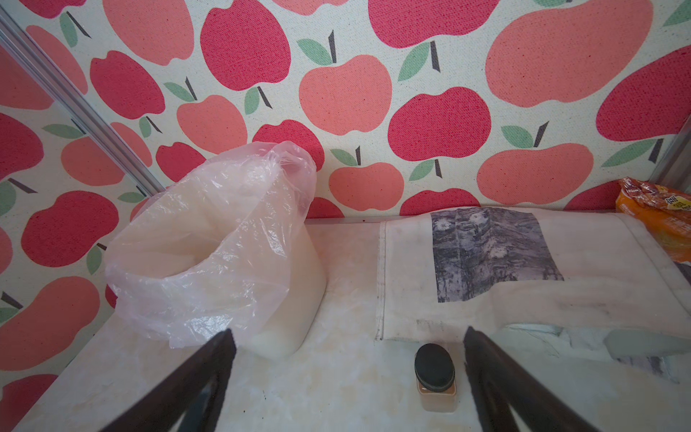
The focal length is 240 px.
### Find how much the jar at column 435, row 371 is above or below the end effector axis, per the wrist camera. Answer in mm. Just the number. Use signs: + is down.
+185

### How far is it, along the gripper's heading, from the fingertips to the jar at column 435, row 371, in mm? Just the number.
105

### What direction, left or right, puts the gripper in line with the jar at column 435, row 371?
right

